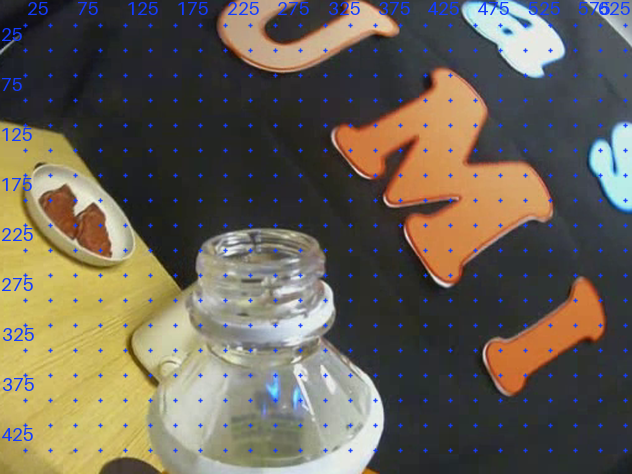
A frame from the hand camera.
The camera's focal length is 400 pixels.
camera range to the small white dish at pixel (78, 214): 22.5 inches
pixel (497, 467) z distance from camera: 27.3 inches
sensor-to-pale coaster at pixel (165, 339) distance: 16.4 inches
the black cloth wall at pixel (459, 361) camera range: 27.6 inches
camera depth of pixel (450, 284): 27.7 inches
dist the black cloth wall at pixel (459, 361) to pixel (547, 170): 18.1 inches
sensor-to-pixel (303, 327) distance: 3.2 inches
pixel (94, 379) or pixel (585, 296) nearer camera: Pixel (94, 379)
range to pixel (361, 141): 28.1 inches
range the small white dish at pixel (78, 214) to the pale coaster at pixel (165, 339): 12.4 inches
